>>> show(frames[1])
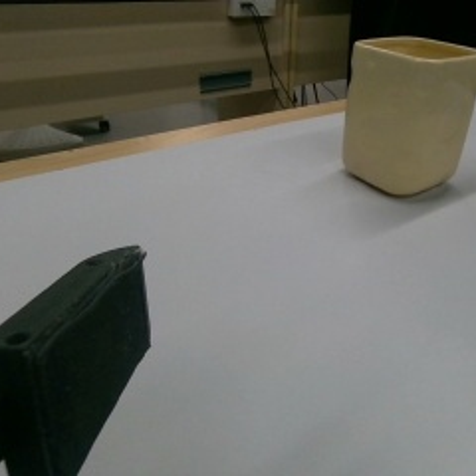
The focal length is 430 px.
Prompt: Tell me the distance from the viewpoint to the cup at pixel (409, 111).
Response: Somewhere near 12.3 inches.

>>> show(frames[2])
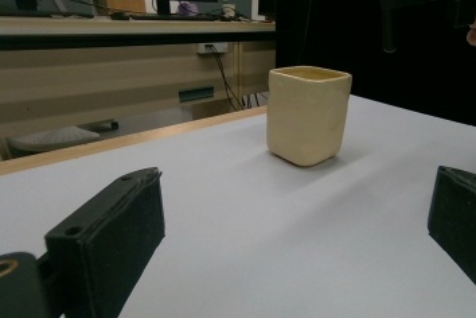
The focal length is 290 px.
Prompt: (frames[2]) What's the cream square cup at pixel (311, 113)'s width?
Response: roughly 3.9 inches

